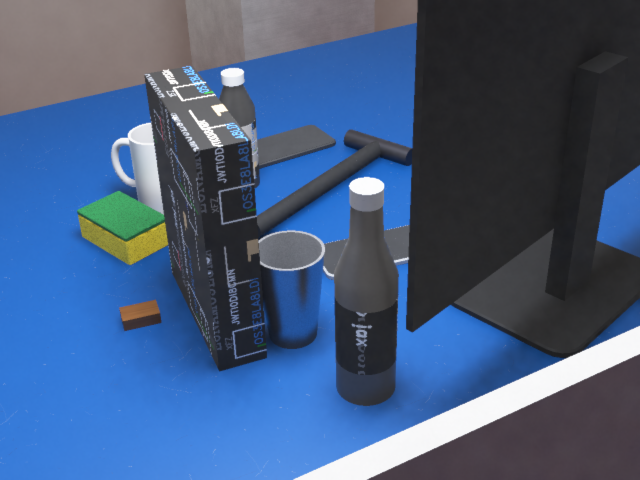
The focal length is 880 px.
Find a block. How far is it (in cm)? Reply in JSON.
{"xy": [140, 315], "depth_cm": 97.8}
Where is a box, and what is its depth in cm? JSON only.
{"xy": [209, 213], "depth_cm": 81.6}
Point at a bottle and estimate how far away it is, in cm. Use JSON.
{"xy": [366, 302], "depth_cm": 80.1}
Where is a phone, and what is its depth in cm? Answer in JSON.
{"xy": [292, 145], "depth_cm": 133.0}
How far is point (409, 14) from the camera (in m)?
4.030
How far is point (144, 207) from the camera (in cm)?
112.2
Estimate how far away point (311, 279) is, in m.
0.895
